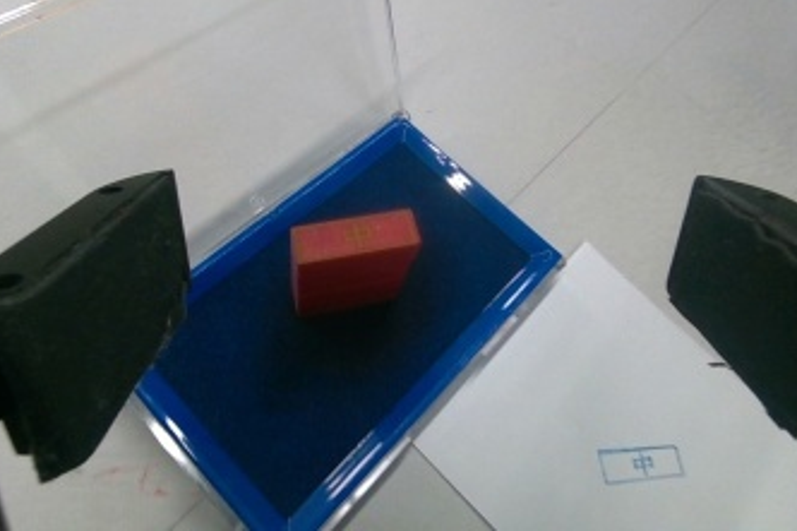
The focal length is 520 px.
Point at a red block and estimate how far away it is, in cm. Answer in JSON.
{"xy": [354, 258], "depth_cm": 13.4}
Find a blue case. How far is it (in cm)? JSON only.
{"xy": [486, 315], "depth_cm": 17.5}
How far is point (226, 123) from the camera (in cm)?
20.9
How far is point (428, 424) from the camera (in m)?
0.169
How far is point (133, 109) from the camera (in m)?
0.205
